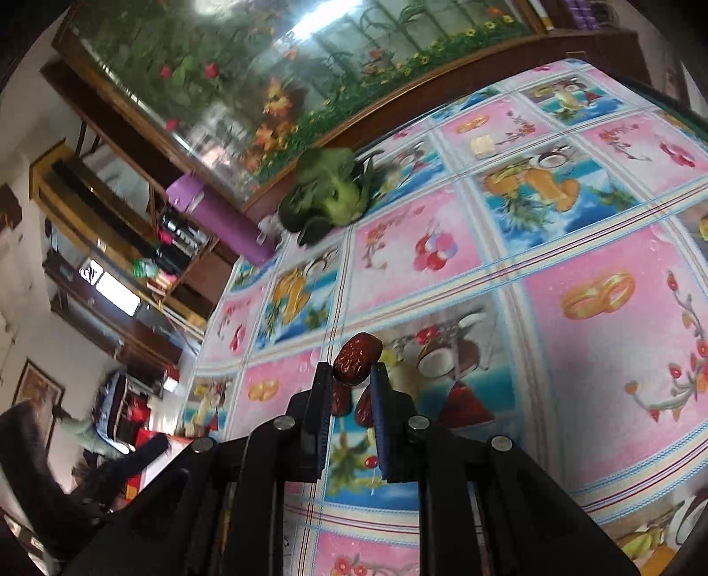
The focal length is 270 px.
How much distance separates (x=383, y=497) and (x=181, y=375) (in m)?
3.474

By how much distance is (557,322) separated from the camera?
120 mm

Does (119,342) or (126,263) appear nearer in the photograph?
(126,263)

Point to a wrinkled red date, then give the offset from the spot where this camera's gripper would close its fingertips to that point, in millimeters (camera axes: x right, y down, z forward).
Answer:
(356, 357), offset (2, -10, -5)

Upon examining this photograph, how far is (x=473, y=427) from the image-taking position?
0.401 ft

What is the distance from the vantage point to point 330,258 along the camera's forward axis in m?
0.319

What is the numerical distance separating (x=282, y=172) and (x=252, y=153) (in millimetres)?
203

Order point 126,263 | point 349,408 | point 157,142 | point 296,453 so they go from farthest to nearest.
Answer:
point 126,263, point 157,142, point 349,408, point 296,453

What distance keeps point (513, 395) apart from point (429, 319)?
7.9cm

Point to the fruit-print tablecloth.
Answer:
(598,355)

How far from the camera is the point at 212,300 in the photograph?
164.8 centimetres

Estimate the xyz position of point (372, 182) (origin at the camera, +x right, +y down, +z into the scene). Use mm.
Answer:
(32, -173, 377)

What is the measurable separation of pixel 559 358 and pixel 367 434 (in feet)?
0.408

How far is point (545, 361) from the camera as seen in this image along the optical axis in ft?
0.375

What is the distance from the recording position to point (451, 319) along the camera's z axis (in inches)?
6.70

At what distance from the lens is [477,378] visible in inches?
5.39

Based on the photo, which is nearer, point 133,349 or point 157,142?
point 157,142

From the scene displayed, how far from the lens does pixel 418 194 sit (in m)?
0.280

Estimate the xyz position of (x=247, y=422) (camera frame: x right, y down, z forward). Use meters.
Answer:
(-0.105, 0.124, 0.243)
